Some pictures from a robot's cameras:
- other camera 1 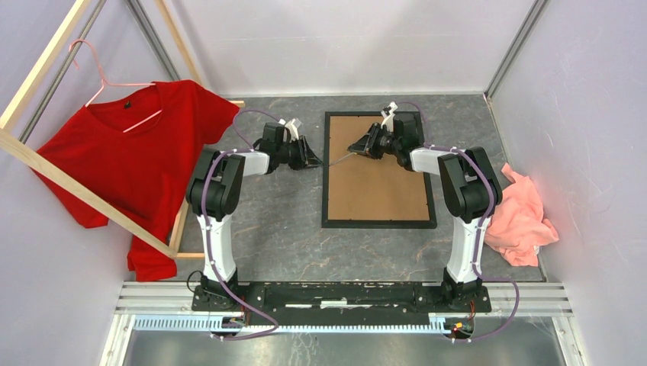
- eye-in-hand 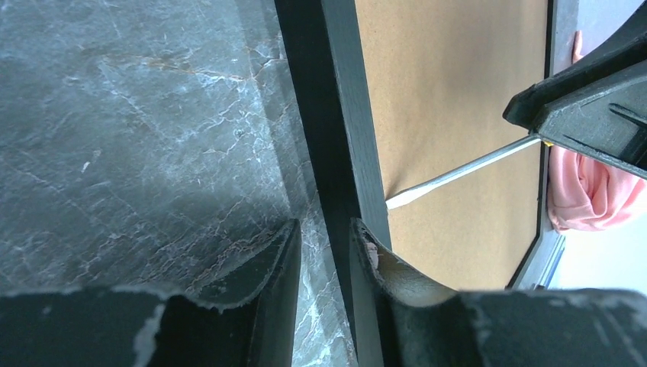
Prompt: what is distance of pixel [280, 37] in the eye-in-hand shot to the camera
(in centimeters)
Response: 13.4cm

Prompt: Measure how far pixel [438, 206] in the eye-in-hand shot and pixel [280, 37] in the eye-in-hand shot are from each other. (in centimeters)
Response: 15.1cm

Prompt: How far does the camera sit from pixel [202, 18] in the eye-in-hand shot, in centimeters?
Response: 11.1cm

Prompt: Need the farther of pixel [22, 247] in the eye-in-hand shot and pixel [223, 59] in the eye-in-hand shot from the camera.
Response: Pixel [223, 59] in the eye-in-hand shot

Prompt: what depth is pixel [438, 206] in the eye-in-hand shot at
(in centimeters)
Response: 22.5cm

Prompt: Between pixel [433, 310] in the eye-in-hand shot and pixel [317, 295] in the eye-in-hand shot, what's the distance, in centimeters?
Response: 13.8cm

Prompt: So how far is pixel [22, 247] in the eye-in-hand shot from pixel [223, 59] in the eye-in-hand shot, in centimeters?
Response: 8.2cm

